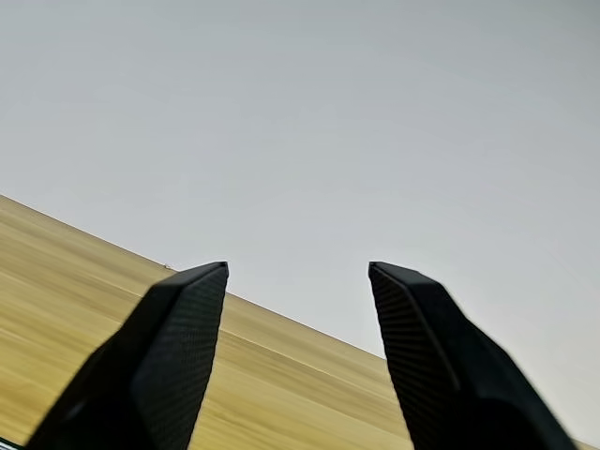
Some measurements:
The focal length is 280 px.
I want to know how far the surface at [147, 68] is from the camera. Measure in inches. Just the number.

26.1

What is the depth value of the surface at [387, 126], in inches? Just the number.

26.4

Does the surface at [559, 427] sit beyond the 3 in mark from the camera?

no

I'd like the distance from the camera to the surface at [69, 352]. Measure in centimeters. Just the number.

34.2

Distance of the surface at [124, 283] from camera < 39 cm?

no

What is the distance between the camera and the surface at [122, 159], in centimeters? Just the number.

69.6

